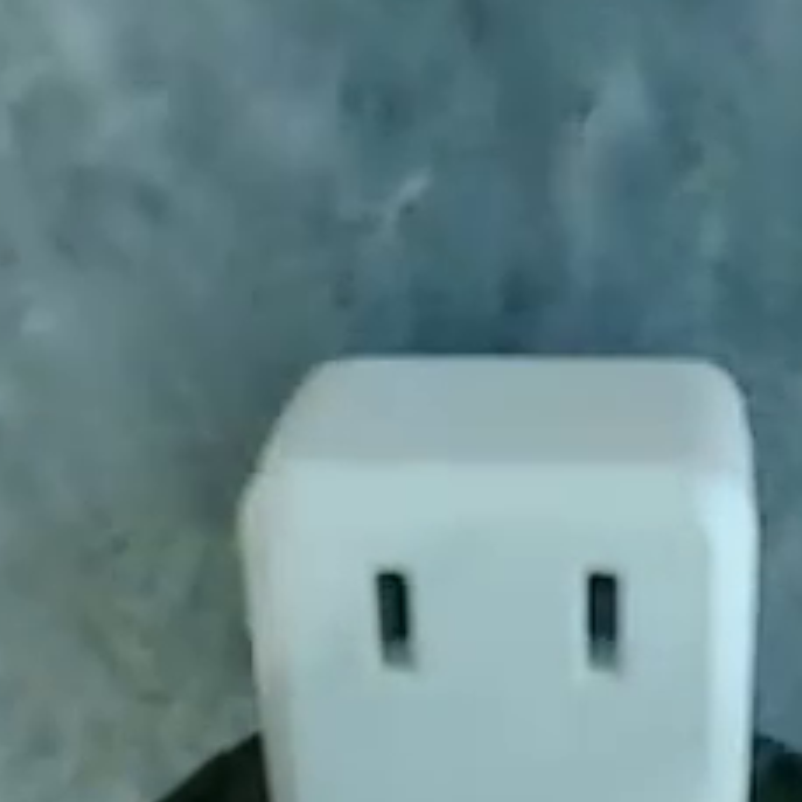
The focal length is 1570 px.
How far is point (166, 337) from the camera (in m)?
0.106
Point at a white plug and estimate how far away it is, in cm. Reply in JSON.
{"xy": [495, 544], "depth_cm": 9.1}
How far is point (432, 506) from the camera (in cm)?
9.0
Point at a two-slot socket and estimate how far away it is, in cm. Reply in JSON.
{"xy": [393, 586], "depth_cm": 9.5}
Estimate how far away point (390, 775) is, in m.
0.099
